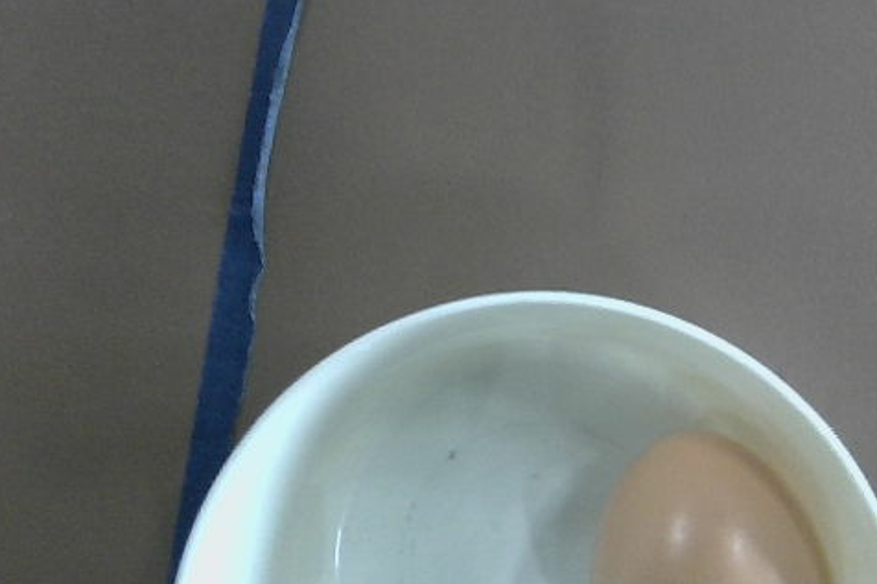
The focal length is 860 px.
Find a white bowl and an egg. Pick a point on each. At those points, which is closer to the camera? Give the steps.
White bowl: at (415, 498), depth ≈ 17.9 cm
Egg: at (750, 572), depth ≈ 15.8 cm
Compare the depths: 15.8 < 17.9
Answer: egg
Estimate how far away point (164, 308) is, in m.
0.19
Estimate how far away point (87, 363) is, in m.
0.19
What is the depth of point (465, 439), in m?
0.18
